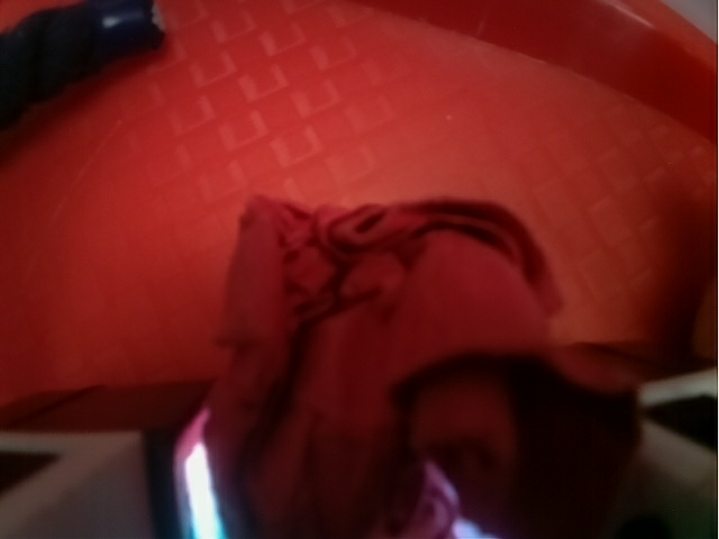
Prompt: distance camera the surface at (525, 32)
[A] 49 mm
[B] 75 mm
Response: [B]

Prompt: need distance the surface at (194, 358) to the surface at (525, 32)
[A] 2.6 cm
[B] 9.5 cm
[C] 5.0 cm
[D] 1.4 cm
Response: [B]

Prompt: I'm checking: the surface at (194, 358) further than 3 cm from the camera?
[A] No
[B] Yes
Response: [B]

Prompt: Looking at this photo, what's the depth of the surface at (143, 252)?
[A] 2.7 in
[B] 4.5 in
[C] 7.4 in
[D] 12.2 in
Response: [A]

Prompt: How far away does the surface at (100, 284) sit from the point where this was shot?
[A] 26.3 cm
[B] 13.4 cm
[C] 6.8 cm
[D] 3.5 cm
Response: [C]

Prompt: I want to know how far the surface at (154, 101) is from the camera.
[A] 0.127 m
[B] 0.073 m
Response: [B]

